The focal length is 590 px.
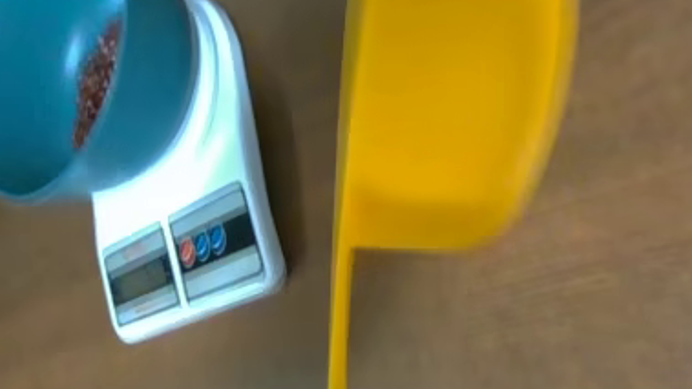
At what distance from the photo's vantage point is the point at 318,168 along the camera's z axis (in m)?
0.337

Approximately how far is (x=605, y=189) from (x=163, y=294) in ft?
0.881

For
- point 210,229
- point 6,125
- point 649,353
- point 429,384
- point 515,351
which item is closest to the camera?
point 649,353

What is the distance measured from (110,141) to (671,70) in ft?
0.851

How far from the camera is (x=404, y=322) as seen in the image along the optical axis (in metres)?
0.292

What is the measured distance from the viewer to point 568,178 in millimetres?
254

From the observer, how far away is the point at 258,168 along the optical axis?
347 mm

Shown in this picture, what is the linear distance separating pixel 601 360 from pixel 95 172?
260 millimetres

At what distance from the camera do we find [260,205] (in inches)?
13.31

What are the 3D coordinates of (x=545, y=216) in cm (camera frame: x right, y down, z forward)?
(8.7, 1.0, 25.8)

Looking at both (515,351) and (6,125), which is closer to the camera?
(515,351)

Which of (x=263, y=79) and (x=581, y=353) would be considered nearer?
(x=581, y=353)

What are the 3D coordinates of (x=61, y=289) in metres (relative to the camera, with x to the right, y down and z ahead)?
(-0.234, 0.078, 0.483)

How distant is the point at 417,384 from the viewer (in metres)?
0.283

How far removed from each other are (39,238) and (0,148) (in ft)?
0.529

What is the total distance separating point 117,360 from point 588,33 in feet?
1.215

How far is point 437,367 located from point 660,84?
0.512 feet

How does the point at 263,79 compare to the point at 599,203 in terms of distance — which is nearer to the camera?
the point at 599,203

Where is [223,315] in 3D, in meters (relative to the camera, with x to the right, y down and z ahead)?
(-0.076, 0.075, 0.367)

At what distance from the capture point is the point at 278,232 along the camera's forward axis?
0.348 meters

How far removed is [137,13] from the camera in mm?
295

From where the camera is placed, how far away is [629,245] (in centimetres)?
23.6

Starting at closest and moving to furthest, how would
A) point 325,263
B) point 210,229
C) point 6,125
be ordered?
point 325,263, point 210,229, point 6,125
